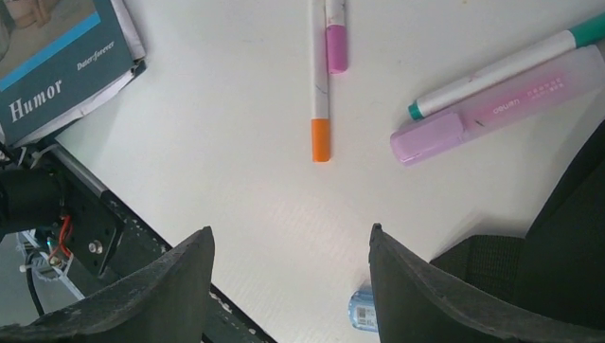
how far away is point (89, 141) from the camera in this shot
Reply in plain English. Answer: Point (89, 141) appears at a camera distance of 41.0 cm.
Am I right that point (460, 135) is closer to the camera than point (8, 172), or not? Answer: Yes.
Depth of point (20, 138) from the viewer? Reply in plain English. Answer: Measured from the camera, point (20, 138) is 40.1 cm away.
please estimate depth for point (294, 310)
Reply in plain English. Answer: Seen from the camera, point (294, 310) lies at a depth of 31.6 cm.
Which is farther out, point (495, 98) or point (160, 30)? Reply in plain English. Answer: Of the two, point (495, 98) and point (160, 30), the farther is point (160, 30).
